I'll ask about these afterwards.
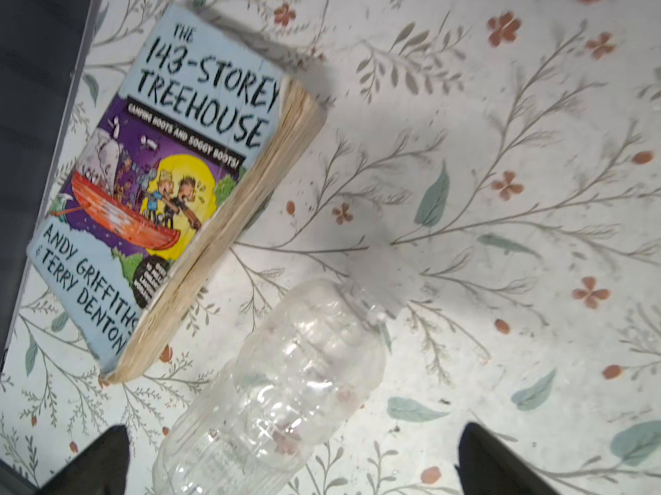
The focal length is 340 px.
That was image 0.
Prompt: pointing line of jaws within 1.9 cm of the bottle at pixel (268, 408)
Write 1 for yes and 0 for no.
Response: 0

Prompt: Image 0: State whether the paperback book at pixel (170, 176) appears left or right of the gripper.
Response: left

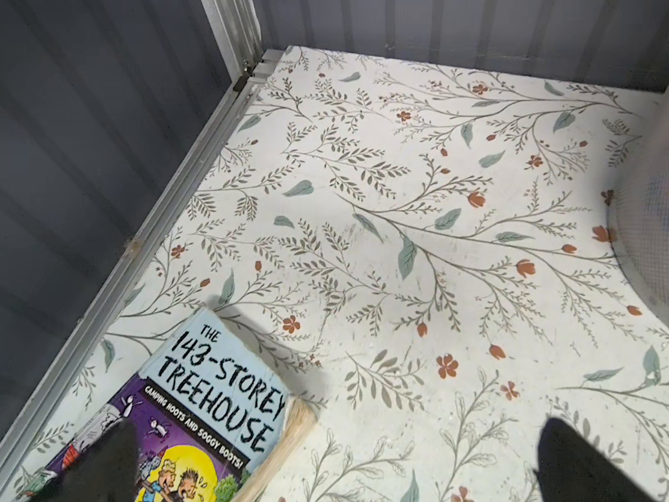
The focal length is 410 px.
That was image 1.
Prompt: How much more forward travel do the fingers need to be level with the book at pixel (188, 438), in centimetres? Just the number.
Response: 12

